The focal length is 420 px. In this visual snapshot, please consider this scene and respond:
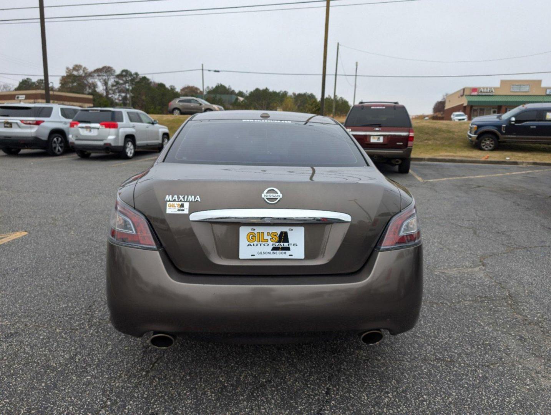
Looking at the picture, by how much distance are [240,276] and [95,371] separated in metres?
1.15

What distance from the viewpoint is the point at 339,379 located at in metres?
2.54

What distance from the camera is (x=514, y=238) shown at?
18.3 feet

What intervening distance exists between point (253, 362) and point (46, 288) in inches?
84.7

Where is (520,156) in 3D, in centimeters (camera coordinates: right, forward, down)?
(946, 1633, -197)

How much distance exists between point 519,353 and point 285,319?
178cm

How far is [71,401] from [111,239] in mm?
892

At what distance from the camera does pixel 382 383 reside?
2496mm

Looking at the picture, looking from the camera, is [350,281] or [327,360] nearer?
[350,281]

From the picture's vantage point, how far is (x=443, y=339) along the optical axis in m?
3.01

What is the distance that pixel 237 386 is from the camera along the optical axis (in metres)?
2.44

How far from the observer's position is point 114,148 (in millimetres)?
13570

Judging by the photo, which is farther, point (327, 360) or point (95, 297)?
point (95, 297)

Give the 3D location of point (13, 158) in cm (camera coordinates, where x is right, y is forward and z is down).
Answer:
(-875, 1408, -163)

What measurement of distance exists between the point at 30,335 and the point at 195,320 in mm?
1566

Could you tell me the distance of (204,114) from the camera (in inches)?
143

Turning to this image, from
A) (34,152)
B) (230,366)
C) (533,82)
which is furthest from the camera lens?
(533,82)

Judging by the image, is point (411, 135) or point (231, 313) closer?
point (231, 313)

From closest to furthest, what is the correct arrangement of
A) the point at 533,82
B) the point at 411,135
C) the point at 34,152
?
the point at 411,135
the point at 34,152
the point at 533,82

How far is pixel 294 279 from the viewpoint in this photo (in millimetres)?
2182

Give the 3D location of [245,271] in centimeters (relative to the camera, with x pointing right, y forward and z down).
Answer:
(-16, 218, 33)

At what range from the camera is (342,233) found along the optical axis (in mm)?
2191

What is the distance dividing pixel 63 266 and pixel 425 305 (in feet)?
11.4
